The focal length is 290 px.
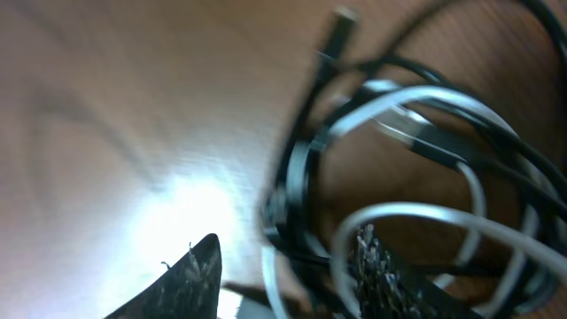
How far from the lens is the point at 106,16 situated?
15.6cm

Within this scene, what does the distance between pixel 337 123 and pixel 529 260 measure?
9.5cm

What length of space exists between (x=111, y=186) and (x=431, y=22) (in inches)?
7.17

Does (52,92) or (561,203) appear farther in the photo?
(52,92)

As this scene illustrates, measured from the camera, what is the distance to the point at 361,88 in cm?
13.5

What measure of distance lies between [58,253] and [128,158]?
72mm

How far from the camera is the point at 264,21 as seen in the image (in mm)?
142

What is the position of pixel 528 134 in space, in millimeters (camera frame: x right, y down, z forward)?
(108, -10, 124)

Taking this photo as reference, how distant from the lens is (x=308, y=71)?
0.139m

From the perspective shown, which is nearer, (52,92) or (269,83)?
(269,83)

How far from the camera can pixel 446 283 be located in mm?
130

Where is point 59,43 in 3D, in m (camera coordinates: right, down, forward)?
(-0.125, -0.065, 0.162)

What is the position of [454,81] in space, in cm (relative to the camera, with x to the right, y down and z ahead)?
(7.8, -3.5, 12.9)

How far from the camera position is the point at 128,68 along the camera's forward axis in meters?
0.155

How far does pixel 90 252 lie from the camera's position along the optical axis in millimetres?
161

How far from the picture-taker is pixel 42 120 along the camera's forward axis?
16.4 cm

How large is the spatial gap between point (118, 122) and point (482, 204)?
0.185 m

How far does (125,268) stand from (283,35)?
15.0cm

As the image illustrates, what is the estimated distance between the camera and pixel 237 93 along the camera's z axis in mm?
145

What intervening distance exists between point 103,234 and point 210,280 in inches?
4.25
